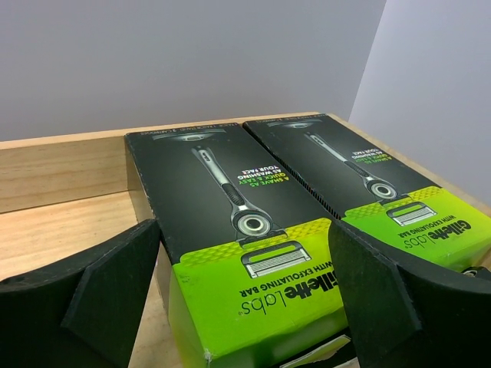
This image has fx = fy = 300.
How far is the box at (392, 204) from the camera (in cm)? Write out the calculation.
True size ≈ 19.0 cm
Opposite edges: (260, 121), (478, 259)
Size in pixels = √((478 - 260)² + (259 - 121)²) = 258 px
Depth = focal length · true size / size in pixels = 300 · 19.0 / 258 = 22.1 cm
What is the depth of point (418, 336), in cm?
7.0
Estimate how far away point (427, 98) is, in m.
0.329
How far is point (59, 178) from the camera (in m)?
0.229
